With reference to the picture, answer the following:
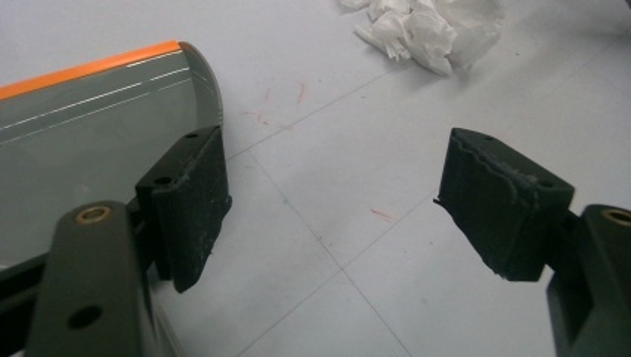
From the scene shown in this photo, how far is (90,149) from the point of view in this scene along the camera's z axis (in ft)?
0.605

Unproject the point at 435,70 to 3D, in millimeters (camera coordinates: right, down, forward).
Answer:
(95, -86, 256)

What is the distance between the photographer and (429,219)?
19.4cm

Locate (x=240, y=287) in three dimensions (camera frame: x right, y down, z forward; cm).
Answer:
(-3.8, 5.5, 16.2)

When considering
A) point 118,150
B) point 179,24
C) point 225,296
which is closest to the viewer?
point 225,296

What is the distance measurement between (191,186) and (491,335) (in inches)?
6.74

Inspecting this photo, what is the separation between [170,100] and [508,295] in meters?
0.235

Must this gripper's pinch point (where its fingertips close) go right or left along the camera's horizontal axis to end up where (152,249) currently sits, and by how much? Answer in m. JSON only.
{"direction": "left", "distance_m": 0.044}

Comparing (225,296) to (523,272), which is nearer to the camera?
(523,272)

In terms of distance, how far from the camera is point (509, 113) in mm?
247

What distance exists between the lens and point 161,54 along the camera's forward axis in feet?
0.728

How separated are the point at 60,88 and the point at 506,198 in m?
0.247

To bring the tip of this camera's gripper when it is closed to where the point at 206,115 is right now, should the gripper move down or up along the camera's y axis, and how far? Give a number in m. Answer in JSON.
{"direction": "up", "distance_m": 0.036}

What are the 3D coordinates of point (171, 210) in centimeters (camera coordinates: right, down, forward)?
(-3.3, 0.7, 7.4)

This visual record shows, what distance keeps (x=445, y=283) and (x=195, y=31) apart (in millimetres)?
242

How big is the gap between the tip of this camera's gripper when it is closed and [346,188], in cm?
9.2

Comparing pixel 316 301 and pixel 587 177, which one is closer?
pixel 316 301

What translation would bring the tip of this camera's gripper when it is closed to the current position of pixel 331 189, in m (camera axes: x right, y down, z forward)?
(0.005, 0.011, 0.089)

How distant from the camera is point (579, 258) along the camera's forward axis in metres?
0.066

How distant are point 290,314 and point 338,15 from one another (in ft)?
0.794

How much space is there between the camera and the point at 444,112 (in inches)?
9.36

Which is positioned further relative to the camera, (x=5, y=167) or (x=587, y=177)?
(x=587, y=177)

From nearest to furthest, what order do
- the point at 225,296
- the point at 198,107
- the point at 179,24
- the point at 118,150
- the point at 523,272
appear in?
the point at 523,272, the point at 225,296, the point at 118,150, the point at 198,107, the point at 179,24

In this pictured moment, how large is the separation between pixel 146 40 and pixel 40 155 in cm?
10.4

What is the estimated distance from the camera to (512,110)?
0.249m

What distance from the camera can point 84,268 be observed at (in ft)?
0.189

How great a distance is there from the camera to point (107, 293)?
0.053 meters
